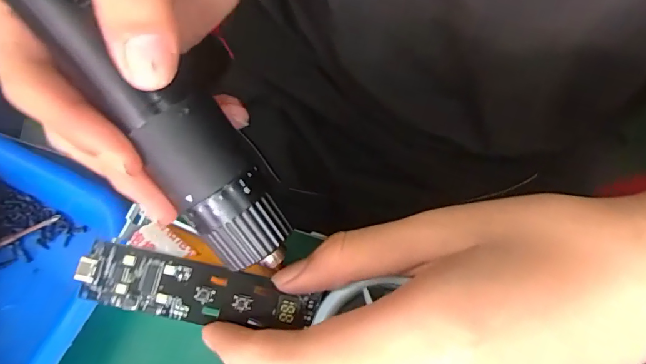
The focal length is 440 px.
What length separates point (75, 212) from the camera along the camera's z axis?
235mm

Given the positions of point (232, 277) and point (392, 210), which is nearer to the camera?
point (232, 277)

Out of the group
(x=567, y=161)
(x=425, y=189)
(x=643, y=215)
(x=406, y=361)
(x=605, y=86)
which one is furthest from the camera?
(x=425, y=189)

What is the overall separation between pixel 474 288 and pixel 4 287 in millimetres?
230

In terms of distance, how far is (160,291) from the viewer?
0.172 metres

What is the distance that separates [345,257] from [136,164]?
0.079 metres

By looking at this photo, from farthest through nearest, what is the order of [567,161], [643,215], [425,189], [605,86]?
[425,189] → [567,161] → [605,86] → [643,215]

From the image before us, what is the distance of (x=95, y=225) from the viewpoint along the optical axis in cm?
23.4

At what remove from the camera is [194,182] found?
0.499 ft

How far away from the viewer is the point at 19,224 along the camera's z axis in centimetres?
23.6

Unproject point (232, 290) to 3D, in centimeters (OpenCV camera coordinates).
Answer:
(-3.5, 4.2, 17.3)

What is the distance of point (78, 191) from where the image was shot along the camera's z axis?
234 millimetres

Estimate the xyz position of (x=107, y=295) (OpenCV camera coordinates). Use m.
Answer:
(-0.083, 0.044, 0.170)

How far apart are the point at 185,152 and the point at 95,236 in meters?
0.119

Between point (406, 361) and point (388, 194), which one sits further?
point (388, 194)

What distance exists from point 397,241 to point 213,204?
0.065m

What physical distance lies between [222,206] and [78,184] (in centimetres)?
12.5

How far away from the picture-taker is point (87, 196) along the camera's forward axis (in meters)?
0.234

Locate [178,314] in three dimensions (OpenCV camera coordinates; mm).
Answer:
(-56, 51, 171)

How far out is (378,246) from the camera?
6.23 inches

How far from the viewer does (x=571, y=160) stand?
0.350 meters

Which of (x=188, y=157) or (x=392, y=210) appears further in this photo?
(x=392, y=210)
